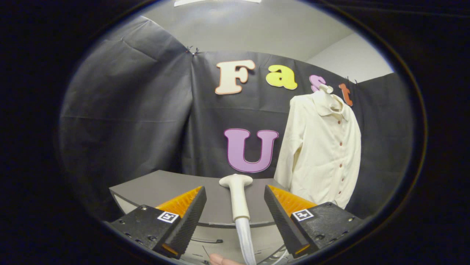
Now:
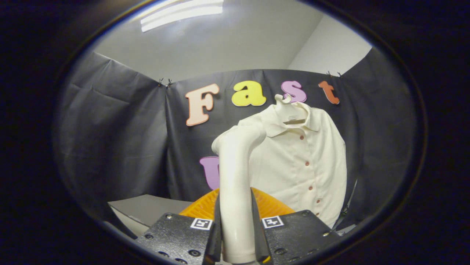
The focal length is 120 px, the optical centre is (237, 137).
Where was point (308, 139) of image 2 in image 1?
[342, 125]
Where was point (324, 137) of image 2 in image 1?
[350, 127]
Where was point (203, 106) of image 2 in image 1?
[237, 77]
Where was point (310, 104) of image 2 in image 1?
hidden
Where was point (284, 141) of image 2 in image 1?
[329, 122]
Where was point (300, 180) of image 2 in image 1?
[336, 157]
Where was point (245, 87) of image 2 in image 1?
[279, 70]
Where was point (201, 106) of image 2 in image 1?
[234, 77]
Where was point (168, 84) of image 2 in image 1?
[195, 52]
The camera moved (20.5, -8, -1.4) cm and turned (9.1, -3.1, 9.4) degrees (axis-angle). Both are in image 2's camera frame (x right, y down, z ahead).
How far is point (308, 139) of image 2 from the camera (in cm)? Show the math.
Match in image 1: (342, 125)
Lens distortion: too large to triangulate
Depth by eye ≈ 35.4 cm
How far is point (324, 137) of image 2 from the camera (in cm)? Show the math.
Match in image 1: (350, 127)
Lens distortion: too large to triangulate
Depth by eye ≈ 36.1 cm
